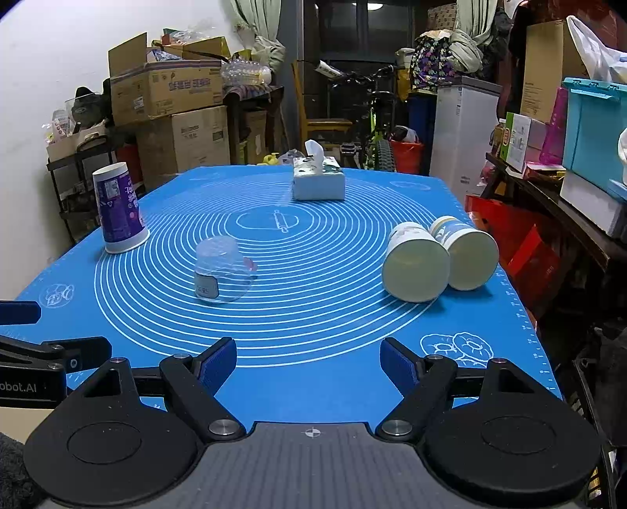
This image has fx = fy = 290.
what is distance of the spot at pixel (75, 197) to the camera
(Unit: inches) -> It's roughly 37.0 inches from the lens.
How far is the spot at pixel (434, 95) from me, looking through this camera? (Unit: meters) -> It's 1.610 meters away.
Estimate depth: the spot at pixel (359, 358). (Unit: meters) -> 0.223 meters or so.
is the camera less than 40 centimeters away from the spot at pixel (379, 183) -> no
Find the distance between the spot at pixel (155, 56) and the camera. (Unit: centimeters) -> The spot at pixel (155, 56) sits about 77.7 centimeters away.
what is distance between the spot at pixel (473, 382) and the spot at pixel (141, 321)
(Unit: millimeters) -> They're about 283 millimeters apart.
